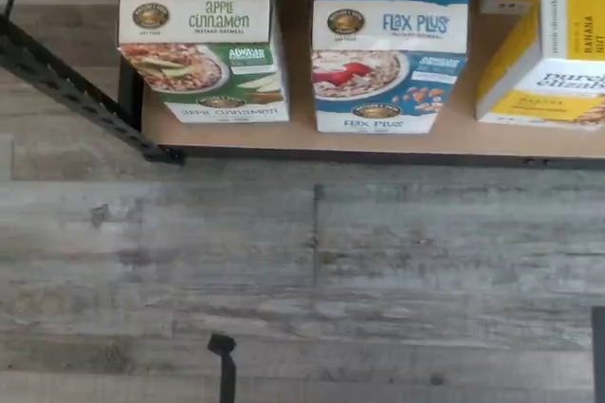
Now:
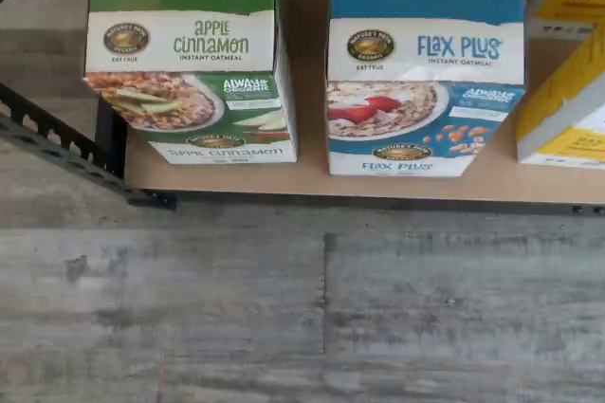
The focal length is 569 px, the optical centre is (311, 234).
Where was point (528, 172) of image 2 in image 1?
[485, 129]
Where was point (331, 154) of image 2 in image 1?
[318, 113]
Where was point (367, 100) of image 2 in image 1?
[344, 66]
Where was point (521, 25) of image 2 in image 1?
[464, 5]
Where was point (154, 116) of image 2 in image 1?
[171, 79]
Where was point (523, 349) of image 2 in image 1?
[482, 281]
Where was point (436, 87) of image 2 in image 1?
[398, 55]
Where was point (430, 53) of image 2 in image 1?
[392, 28]
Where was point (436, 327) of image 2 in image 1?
[409, 264]
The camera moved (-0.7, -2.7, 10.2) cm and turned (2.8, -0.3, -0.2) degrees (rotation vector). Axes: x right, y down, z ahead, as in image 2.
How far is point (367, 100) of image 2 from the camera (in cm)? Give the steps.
Match in image 1: (344, 66)
Lens distortion: small
Corrected for the turn = (344, 66) rotated by (-2.8, 0.3, 0.2) degrees = (347, 96)
Disparity in x = 347 − 367 = -20 px
Pixels from centre = 347 − 311 = 36 px
Depth = (focal length × move right − pixels from centre × move ahead) / disparity = (569 × (-0.7) − 36 × 10.2) / (-20) = (-398.3 − 367.2) / (-20) = -765.5 / (-20) = 38.3 cm
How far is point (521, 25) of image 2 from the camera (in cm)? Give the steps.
Match in image 1: (464, 5)
Lens distortion: small
Corrected for the turn = (464, 5) rotated by (-2.8, 0.3, 0.2) degrees = (465, 37)
Disparity in x = 465 − 521 = -56 px
Pixels from centre = 465 − 311 = 154 px
Depth = (focal length × move right − pixels from centre × move ahead) / disparity = (569 × (-0.7) − 154 × 10.2) / (-56) = (-398.3 − 1570.8) / (-56) = -1969.1 / (-56) = 35.2 cm
